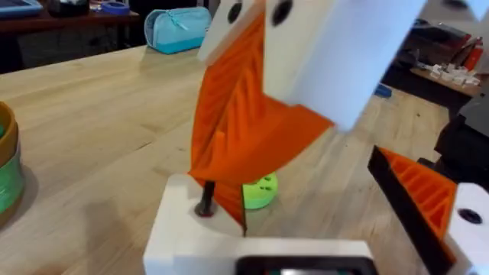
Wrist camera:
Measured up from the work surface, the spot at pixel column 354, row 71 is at 253 mm.
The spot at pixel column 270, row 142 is 225 mm above the work surface.
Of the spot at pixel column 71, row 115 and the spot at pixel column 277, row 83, the spot at pixel column 277, row 83 is higher.
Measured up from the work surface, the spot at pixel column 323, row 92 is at 247 mm.
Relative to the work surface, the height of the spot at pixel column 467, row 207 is 220 mm.
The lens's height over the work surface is 277 mm.
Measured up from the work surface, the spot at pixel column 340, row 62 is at 255 mm.
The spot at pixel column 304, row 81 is 250 mm above the work surface.
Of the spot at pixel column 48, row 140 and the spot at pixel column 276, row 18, the spot at pixel column 48, row 140 is lower.
